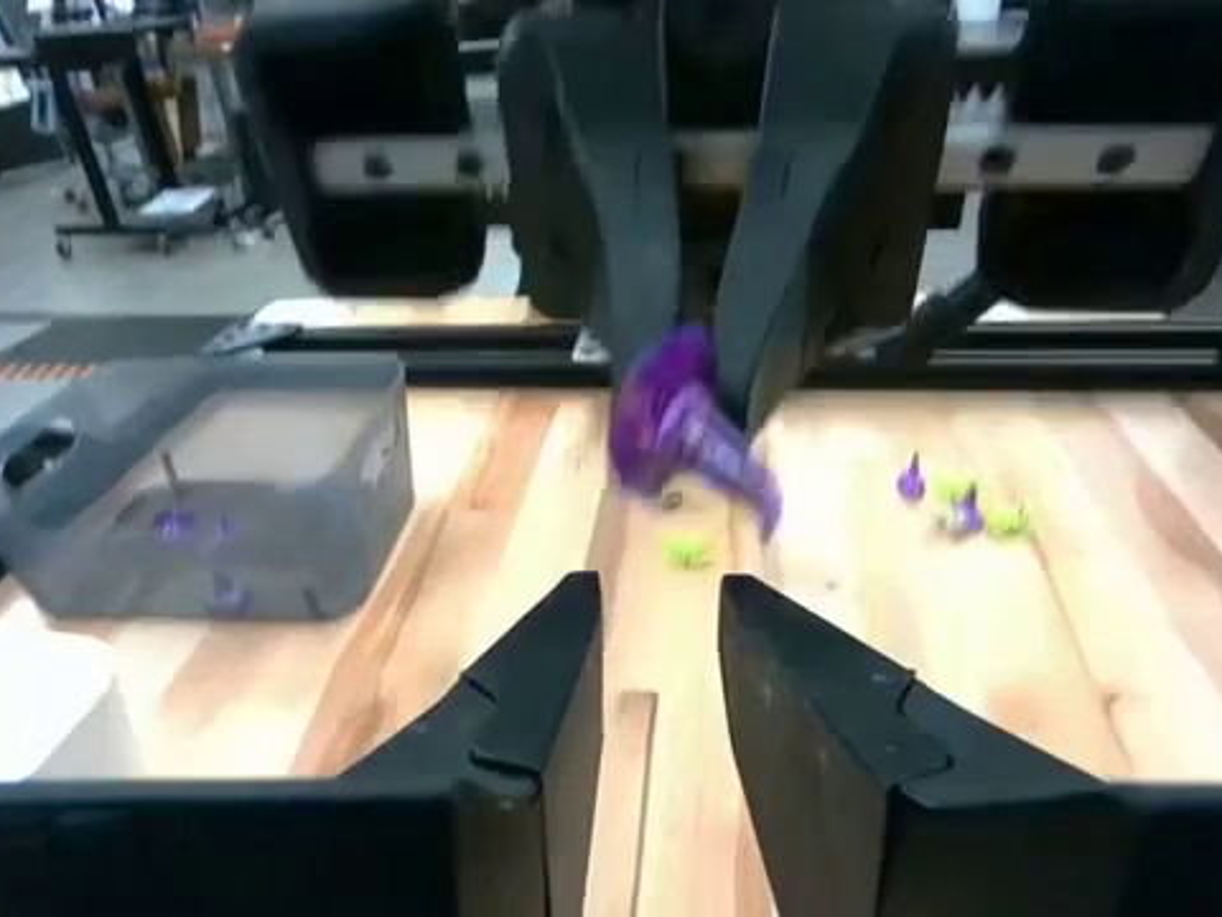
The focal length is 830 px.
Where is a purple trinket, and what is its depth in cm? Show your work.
Pixel: (675, 441)
Edge pixels: (618, 478), (736, 424)
Size in pixels = √((736 - 618)² + (478 - 424)²) = 130 px
True size ≈ 1.5 cm
Depth = focal length · true size / size in pixels = 830 · 1.5 / 130 = 9.6 cm
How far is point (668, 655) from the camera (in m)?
0.362
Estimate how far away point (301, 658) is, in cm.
37.5
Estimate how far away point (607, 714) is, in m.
0.337
